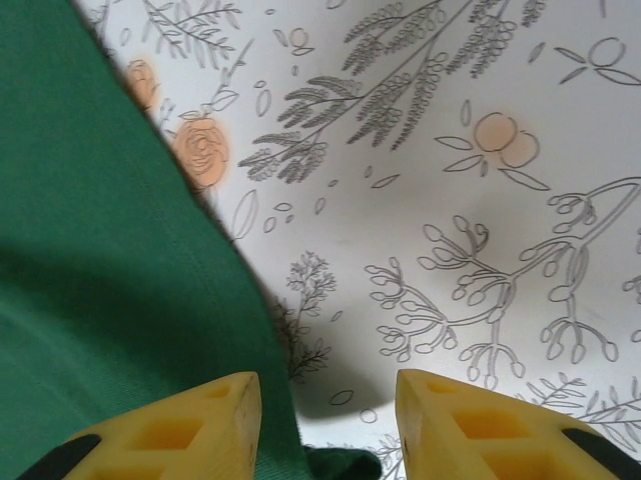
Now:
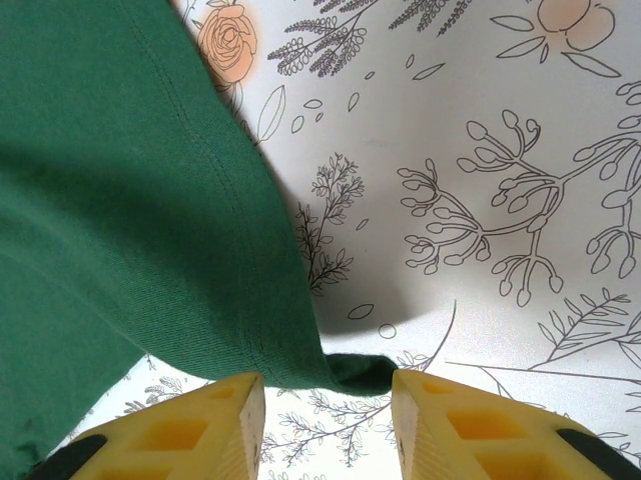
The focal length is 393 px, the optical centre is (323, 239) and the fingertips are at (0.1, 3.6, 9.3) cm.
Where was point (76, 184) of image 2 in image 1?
[57, 280]
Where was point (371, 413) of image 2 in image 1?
out of view
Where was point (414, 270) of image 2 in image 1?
[388, 358]
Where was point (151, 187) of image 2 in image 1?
[133, 282]
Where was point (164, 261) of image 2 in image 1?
[147, 364]
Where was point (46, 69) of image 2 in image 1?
[25, 170]
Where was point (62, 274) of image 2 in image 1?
[41, 371]
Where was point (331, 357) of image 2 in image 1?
[313, 455]
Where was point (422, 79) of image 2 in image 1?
[380, 187]
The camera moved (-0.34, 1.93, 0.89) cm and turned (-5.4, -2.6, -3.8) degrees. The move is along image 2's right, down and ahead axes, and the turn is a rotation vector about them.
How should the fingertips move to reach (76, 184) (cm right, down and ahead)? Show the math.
Same point in image 1: (57, 280)
Lens distortion: small
Corrected for the turn = (57, 280) rotated by (5.4, 2.6, 3.8) degrees = (82, 226)
Shift in y = 226 − 184 = 42 px
Pixels from centre = 226 − 239 = -13 px
Depth = (focal length × move down − pixels from centre × move ahead) ÷ shift = (393 × 1.93 − (-13) × 0.89) ÷ 42 = (758.49 − (-11.57)) ÷ 42 = 770.06 ÷ 42 = 18.3 cm
Right of the camera ≈ -11.7 cm
Down from the camera ≈ -2.6 cm
From the fingertips = (right, down, depth) − fingertips = (-11.7, -2.6, 18.3) − (0.1, 3.6, 9.3) = (-11.8, -6.2, 9.0) cm
Between the fingers? no
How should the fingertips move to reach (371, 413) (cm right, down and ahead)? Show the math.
Same point in image 1: out of view, so can't triangulate
Estimated depth ≈ 14.4 cm
Right of the camera = (x − centre x) × depth ÷ focal length = (371 − 323) × 14.4 ÷ 393 = 1.8 cm
Down from the camera = (y − centre y) × depth ÷ focal length = (413 − 239) × 14.4 ÷ 393 = 6.4 cm
From the fingertips = (right, down, depth) − fingertips = (1.8, 6.4, 14.4) − (0.1, 3.6, 9.3) = (1.7, 2.8, 5.1) cm
Between the fingers? no
